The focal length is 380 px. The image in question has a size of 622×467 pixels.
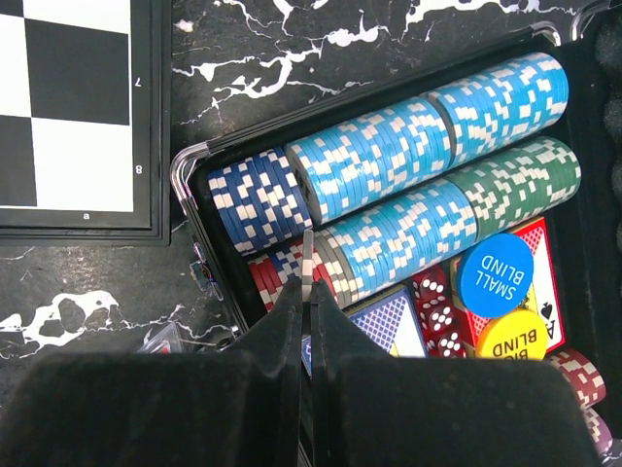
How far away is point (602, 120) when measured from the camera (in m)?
0.20

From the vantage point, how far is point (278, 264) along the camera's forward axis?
0.552 feet

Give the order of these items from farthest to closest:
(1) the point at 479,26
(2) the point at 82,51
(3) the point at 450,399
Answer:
1. (1) the point at 479,26
2. (2) the point at 82,51
3. (3) the point at 450,399

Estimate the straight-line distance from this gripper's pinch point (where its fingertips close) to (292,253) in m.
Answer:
0.03

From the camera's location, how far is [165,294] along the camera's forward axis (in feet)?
0.64

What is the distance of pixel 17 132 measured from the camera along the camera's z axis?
0.15 metres

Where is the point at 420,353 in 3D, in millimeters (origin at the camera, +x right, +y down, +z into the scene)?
(61, 65, 211)

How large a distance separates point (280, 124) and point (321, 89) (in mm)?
50

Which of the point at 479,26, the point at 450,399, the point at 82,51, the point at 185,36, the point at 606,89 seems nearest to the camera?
the point at 450,399

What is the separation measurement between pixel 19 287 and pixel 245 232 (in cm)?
11.4

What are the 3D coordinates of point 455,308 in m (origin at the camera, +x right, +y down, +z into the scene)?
(0.086, 0.043, 0.227)

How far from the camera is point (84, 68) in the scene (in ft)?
0.49

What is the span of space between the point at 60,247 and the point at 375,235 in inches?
5.79

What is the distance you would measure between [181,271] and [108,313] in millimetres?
41

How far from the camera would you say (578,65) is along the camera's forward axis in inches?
7.56

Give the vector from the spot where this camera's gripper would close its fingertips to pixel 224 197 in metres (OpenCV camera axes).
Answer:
(-0.033, -0.035, 0.001)

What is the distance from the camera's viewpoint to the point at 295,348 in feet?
0.27

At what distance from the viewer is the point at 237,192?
15.1 centimetres

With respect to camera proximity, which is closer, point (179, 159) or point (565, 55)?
point (179, 159)

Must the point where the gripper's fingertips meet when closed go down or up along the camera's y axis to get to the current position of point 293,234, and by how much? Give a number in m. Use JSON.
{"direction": "up", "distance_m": 0.021}

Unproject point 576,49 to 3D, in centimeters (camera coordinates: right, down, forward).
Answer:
(13.4, -9.5, 19.0)

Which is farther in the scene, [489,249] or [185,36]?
[489,249]

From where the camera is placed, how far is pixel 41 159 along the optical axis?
150 mm

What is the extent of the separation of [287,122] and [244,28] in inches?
2.33

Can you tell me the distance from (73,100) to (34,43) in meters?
0.02

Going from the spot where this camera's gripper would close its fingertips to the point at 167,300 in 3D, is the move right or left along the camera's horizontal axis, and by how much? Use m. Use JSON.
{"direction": "left", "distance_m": 0.073}

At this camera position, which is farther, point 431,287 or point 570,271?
point 570,271
